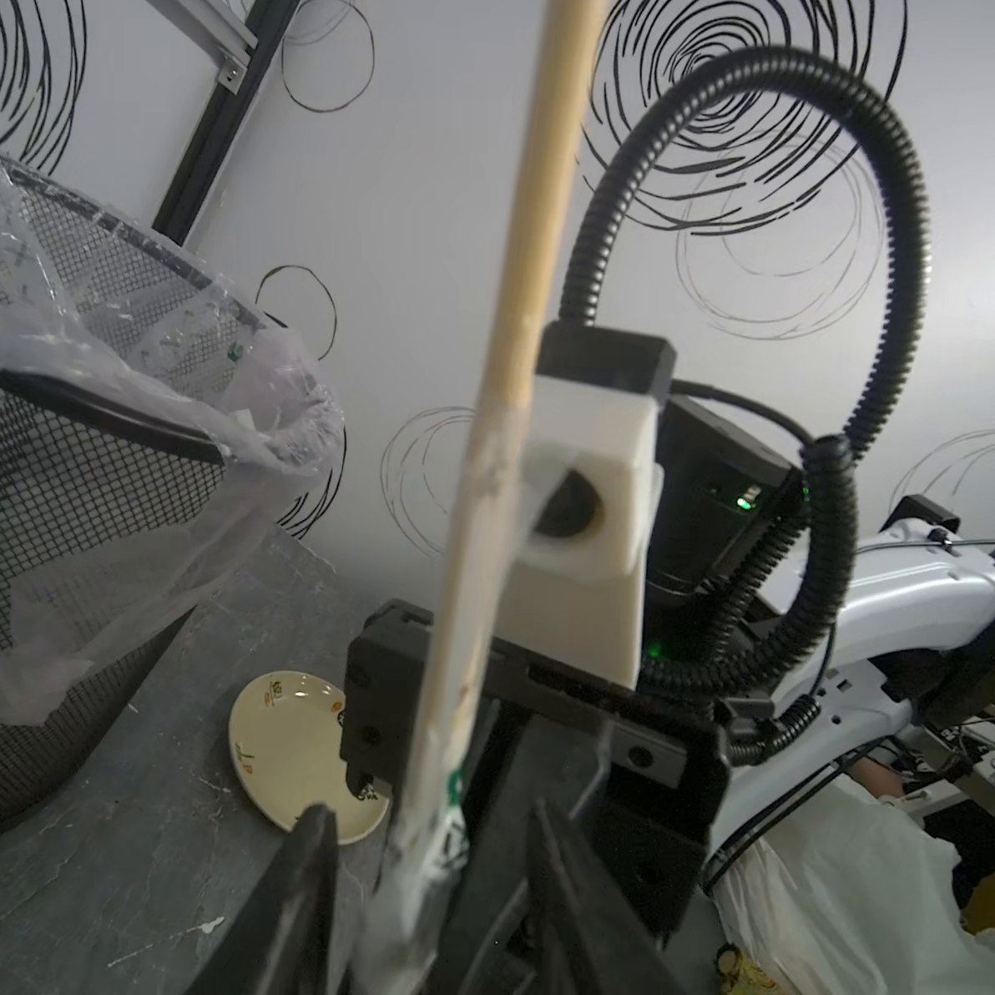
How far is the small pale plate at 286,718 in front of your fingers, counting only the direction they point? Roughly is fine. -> Approximately 29 centimeters
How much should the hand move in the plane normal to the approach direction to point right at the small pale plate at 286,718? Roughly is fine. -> Left by 12 centimeters, then down by 29 centimeters
